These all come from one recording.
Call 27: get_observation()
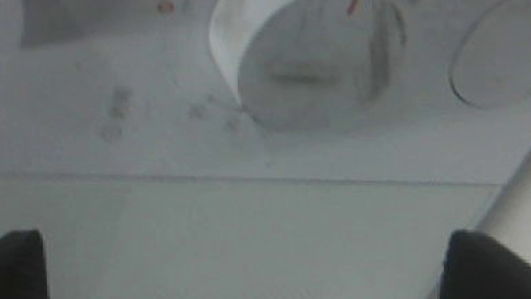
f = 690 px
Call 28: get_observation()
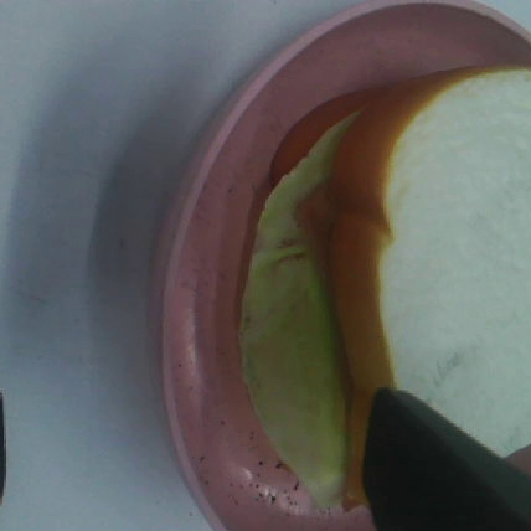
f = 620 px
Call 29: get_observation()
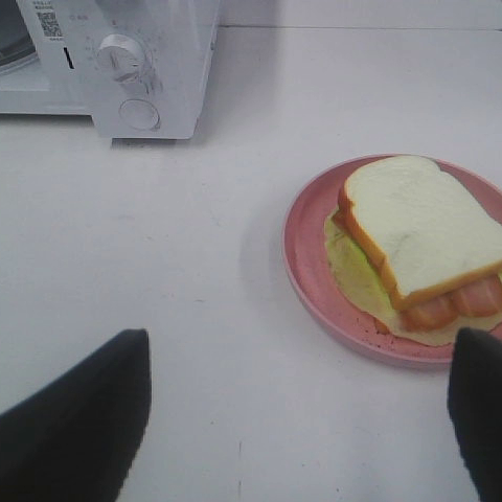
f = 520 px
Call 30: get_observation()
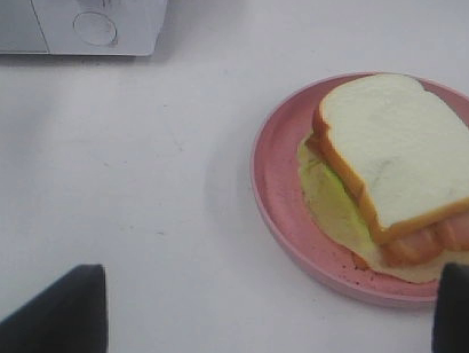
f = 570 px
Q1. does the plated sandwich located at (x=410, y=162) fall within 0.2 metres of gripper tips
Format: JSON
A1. {"estimate": false}

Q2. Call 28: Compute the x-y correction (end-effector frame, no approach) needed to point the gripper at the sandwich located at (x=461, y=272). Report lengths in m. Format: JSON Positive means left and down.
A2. {"left_m": -0.086, "down_m": -0.004}

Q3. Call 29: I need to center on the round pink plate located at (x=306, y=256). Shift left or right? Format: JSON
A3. {"estimate": "right"}

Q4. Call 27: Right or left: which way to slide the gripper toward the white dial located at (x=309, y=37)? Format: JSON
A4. {"estimate": "right"}

